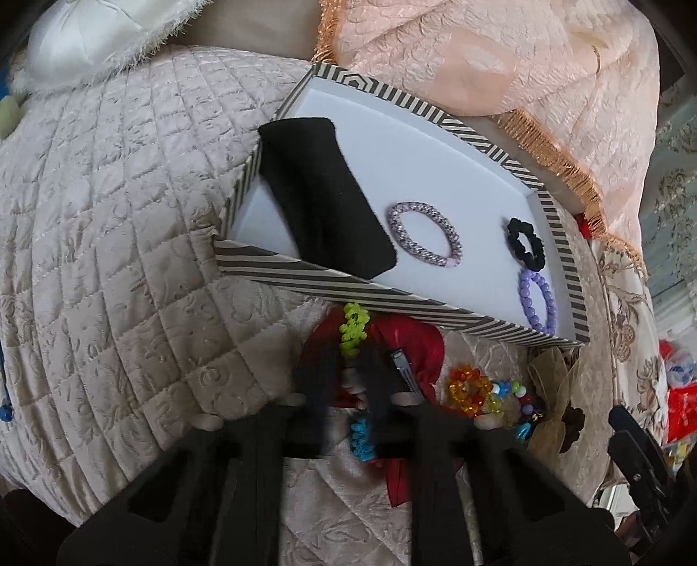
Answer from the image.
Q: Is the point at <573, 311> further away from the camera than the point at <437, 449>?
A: yes
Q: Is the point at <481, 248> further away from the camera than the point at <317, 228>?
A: yes
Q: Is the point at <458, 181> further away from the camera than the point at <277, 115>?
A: yes
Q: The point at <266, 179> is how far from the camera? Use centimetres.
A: 14.7
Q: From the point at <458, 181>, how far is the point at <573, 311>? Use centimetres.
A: 19.2
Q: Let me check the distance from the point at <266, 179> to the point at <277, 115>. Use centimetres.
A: 4.8
